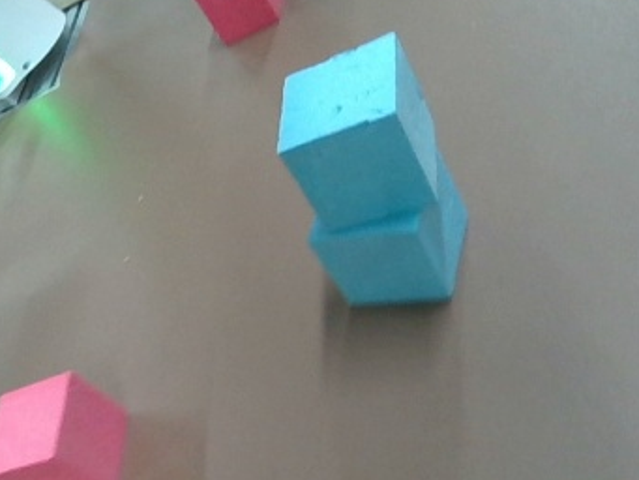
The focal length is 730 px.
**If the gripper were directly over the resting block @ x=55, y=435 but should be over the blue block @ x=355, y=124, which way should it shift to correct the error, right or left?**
right

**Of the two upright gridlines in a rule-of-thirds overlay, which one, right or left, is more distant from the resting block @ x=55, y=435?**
right

